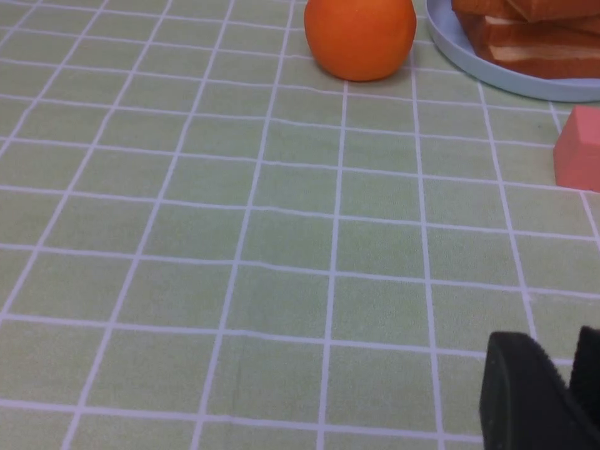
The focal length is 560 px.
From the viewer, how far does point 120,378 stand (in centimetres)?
23.3

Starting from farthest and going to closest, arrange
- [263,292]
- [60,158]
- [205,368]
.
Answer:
[60,158], [263,292], [205,368]

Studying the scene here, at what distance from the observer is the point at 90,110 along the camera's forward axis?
1.167 ft

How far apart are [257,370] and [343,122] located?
18.1 cm

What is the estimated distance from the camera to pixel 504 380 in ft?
0.32

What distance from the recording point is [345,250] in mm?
284

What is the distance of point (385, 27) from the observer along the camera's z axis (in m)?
0.36

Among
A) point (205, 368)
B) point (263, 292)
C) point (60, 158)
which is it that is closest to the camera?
point (205, 368)

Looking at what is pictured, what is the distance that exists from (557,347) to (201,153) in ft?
0.70

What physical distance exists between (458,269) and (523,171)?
0.10 meters

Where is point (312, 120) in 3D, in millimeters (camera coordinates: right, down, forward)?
(8, -66, 359)

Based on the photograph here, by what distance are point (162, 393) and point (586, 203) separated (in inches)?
9.75

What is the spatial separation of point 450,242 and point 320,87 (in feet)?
0.50

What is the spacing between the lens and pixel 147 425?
0.22m

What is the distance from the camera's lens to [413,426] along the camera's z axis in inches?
8.72

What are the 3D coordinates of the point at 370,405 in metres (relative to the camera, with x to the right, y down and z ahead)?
(0.029, 0.073, 0.227)

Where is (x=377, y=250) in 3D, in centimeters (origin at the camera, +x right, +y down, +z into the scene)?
(3.9, 1.3, 28.5)

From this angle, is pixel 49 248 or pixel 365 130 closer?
pixel 49 248

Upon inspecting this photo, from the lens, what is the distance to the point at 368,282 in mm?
270

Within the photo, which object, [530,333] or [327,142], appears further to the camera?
[327,142]

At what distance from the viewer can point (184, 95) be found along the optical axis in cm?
37.0

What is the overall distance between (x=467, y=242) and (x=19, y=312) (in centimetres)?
21.4
